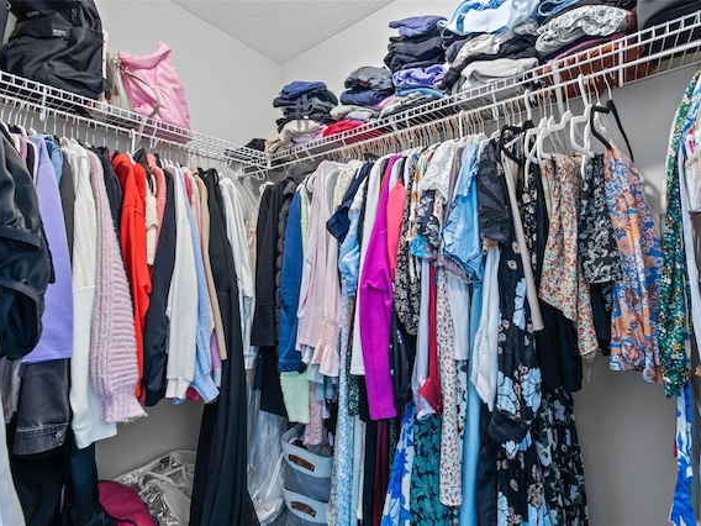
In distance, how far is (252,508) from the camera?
1.46 metres

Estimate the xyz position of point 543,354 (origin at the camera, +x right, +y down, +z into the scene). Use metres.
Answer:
(0.50, 0.24, 0.96)

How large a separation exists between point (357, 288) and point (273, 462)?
99cm

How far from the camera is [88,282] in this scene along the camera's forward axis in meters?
1.04

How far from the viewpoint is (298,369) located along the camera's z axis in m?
1.37

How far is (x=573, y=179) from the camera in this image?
3.13 feet

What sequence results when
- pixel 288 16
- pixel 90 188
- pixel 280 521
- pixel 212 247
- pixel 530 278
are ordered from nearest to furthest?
1. pixel 530 278
2. pixel 90 188
3. pixel 212 247
4. pixel 280 521
5. pixel 288 16

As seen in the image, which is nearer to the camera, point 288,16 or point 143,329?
point 143,329

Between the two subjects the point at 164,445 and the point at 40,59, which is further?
the point at 164,445

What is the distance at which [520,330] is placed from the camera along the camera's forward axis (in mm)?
910

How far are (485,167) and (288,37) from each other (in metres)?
1.72

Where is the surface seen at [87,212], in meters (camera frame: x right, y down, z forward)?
(-0.72, -0.14, 1.08)

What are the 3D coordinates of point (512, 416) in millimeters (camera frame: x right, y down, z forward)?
(384, 363, 881)

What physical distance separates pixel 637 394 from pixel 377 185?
1049 millimetres

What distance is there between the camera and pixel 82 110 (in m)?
1.42

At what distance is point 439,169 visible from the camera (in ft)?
3.50

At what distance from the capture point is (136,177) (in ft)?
4.10

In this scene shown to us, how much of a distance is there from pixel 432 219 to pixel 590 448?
955 millimetres

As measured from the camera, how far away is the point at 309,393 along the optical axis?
138 cm

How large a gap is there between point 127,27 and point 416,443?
210 cm

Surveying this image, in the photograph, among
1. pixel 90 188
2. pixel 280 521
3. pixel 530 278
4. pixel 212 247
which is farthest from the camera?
pixel 280 521

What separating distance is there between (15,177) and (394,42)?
4.64ft

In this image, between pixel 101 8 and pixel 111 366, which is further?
pixel 101 8
